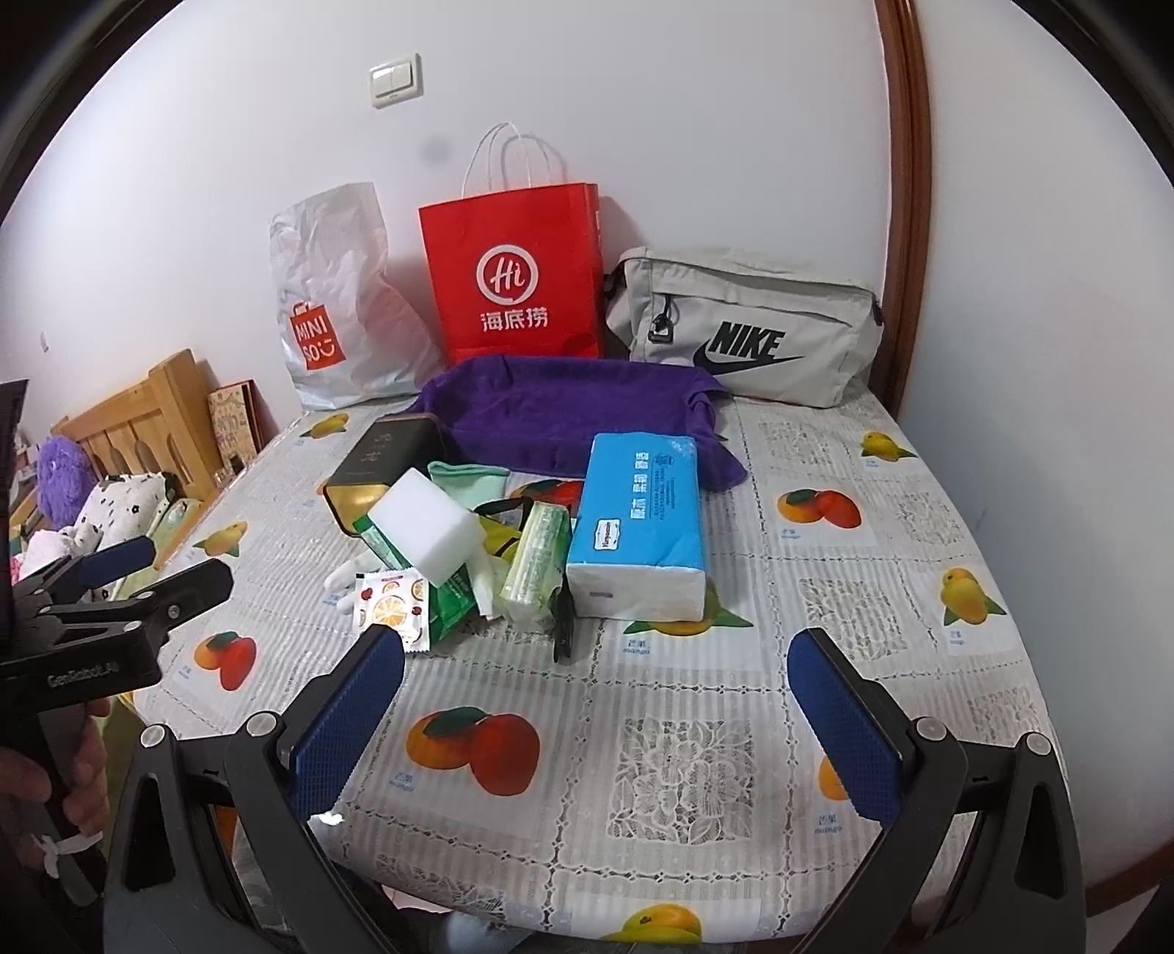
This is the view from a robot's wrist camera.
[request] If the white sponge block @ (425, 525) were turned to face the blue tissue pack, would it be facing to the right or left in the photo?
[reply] right
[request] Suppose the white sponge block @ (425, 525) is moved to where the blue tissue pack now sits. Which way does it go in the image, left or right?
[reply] right
